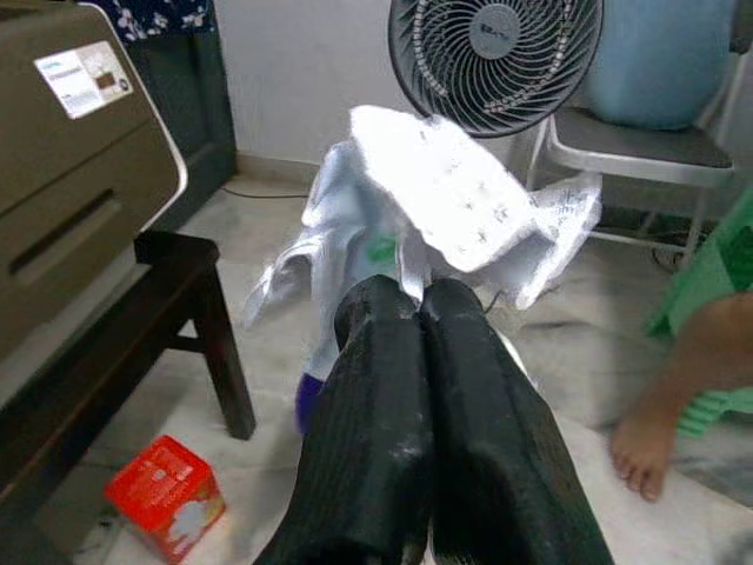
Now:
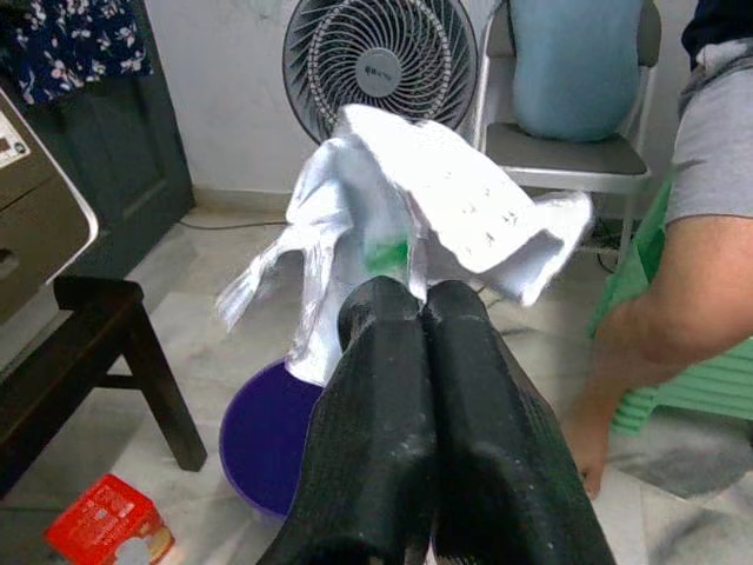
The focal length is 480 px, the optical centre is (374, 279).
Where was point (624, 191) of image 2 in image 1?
[702, 184]
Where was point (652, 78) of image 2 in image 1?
[742, 65]
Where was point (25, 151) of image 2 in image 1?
[128, 88]
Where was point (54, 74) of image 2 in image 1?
[121, 23]
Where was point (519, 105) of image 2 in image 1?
[595, 88]
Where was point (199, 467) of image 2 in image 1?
[248, 436]
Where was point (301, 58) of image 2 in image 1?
[411, 12]
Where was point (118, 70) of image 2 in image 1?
[179, 24]
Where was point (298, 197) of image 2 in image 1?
moved
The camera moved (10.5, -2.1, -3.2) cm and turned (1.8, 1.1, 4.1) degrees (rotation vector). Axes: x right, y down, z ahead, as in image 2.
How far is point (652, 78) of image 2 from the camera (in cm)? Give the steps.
In image 1: (742, 65)
Lens distortion: small
With the camera's turn undone = (742, 65) rotated by (-1.8, -1.1, -4.1) degrees = (707, 61)
Parallax in x = 707 − 652 = 55 px
Pixels from centre = 707 − 374 = 333 px
Depth = (focal length × move right − pixels from centre × move ahead) / parallax = (480 × 10.5 − 333 × (-3.2)) / 55 = (5040 − (-1065.6)) / 55 = 6105.6 / 55 = 111.0 cm
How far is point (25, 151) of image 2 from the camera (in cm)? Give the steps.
In image 1: (128, 88)
Lens distortion: small
With the camera's turn undone = (128, 88) rotated by (-1.8, -1.1, -4.1) degrees = (107, 122)
Parallax in x = 107 − 25 = 82 px
Pixels from centre = 107 − 374 = -267 px
Depth = (focal length × move right − pixels from centre × move ahead) / parallax = (480 × 10.5 − (-267) × (-3.2)) / 82 = (5040 − 854.4) / 82 = 4185.6 / 82 = 51.0 cm
